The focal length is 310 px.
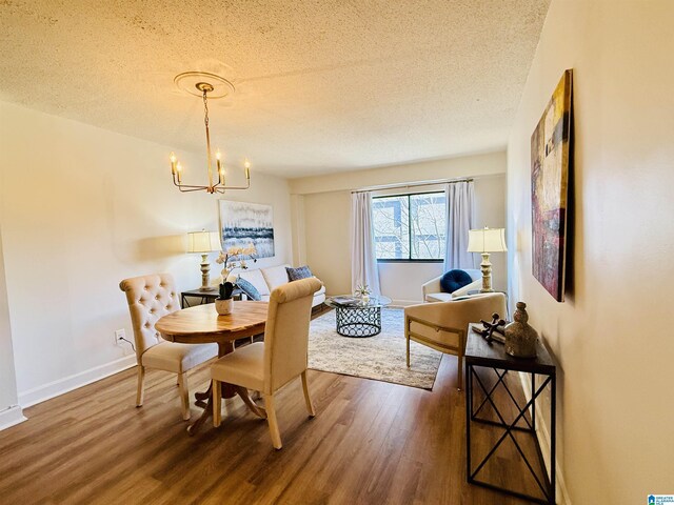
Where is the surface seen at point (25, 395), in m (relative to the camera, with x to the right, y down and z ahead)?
(-2.53, 1.16, 2.54)

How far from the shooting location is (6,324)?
2.32 metres

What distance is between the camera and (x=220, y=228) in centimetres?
448

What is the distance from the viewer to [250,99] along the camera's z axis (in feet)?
8.32

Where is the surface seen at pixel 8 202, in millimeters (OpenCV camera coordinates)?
(-2635, -402, 2512)

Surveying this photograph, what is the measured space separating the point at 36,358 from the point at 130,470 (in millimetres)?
1643

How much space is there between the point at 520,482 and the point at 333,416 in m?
1.18

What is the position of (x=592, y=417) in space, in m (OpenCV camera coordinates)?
(0.89, 0.58, 1.09)

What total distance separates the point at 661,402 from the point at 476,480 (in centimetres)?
129

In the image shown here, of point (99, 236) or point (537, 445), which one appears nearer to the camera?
point (537, 445)

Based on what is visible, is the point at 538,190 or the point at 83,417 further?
the point at 83,417

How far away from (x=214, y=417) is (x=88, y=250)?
2.14m

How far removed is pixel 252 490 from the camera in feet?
5.33

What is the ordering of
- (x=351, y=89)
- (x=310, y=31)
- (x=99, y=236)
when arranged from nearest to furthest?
(x=310, y=31) → (x=351, y=89) → (x=99, y=236)

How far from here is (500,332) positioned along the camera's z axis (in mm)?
1895

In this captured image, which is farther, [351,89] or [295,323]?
[351,89]

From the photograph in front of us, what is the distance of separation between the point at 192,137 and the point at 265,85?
1.58 meters

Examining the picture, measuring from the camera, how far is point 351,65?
2084 mm

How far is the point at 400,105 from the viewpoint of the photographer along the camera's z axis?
276 cm

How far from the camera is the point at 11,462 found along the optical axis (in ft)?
6.18

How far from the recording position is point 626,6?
2.57 ft

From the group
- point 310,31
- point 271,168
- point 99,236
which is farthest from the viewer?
point 271,168

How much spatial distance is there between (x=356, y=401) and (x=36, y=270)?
9.53 ft
